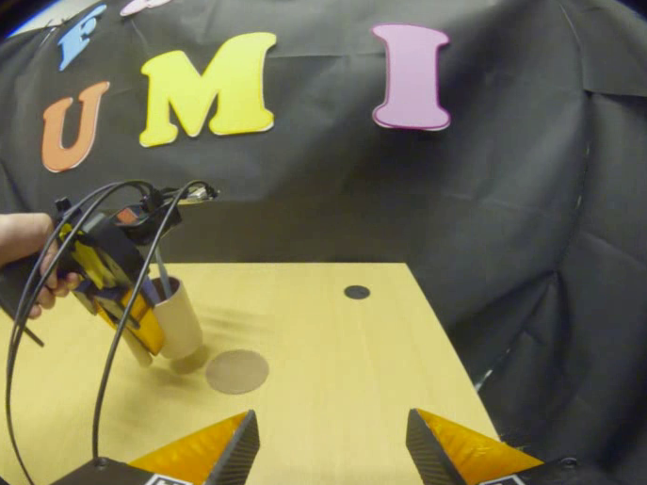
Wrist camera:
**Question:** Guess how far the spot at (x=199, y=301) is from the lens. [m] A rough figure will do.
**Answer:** 0.56 m

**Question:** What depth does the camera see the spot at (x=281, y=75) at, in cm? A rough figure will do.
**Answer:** 56 cm

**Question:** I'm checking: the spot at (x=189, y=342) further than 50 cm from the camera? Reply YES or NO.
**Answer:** NO

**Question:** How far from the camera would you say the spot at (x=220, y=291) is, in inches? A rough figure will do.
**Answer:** 24 in

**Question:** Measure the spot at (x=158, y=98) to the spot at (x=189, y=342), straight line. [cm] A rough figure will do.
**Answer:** 65 cm

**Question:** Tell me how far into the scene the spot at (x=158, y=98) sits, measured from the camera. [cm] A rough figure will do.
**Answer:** 58 cm

